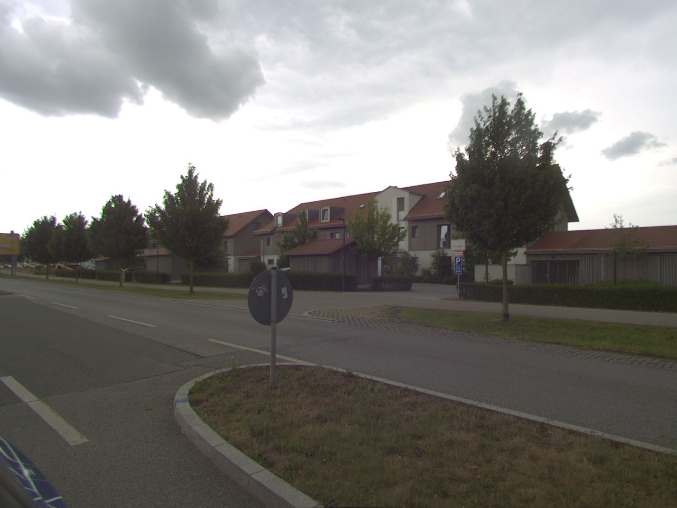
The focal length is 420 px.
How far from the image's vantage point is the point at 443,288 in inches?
1296

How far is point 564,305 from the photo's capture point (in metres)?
16.3

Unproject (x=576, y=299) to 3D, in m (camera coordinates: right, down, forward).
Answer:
(9.15, 1.67, 15.88)

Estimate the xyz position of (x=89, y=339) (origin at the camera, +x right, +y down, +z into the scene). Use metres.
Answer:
(-4.92, 1.64, 8.54)

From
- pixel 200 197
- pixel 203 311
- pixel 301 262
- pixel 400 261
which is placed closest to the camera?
pixel 203 311

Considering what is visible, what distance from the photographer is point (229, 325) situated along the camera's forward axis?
10585 mm

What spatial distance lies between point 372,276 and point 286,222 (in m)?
28.8

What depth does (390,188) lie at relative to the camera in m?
42.1

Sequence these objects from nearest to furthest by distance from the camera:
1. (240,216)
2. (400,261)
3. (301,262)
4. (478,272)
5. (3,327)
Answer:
(3,327) → (301,262) → (478,272) → (400,261) → (240,216)

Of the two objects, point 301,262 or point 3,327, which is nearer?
point 3,327

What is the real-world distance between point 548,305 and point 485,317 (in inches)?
200

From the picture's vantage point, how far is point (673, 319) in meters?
12.0

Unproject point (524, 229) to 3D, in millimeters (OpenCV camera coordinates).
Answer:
(4905, -629, 10959)

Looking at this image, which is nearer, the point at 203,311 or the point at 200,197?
the point at 203,311

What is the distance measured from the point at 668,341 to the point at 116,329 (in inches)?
490

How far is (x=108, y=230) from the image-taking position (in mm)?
32637

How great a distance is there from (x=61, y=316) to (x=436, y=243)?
31.2m

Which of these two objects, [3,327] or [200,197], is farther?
[200,197]

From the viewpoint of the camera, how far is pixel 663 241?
2780 centimetres

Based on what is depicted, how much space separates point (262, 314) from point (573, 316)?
978 centimetres

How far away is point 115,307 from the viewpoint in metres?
15.5

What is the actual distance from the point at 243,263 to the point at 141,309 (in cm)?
4702

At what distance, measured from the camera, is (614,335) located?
998cm
